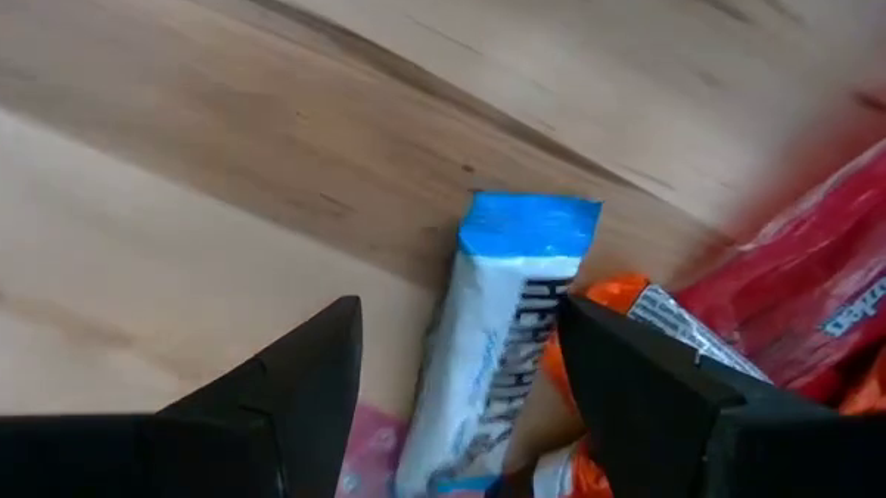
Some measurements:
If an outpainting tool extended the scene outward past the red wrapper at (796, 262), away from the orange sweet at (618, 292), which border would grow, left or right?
right

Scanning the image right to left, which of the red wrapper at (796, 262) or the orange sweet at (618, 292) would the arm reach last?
the orange sweet

